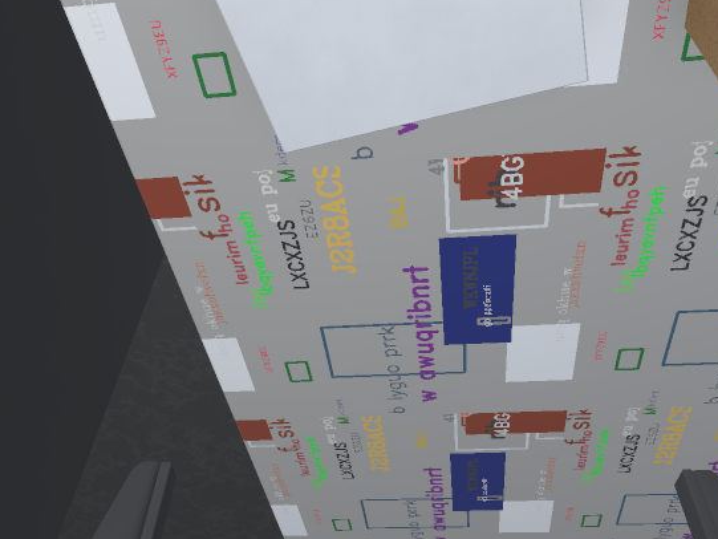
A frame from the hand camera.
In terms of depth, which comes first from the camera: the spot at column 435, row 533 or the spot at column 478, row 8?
spot at column 478, row 8
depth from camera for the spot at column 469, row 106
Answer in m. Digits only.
0.327
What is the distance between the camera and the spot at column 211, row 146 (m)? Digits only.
0.411
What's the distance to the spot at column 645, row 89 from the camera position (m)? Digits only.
0.372
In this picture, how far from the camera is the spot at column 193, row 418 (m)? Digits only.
2.194
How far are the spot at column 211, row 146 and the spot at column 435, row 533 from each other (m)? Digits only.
0.496
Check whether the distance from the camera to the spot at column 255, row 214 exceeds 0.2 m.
Yes
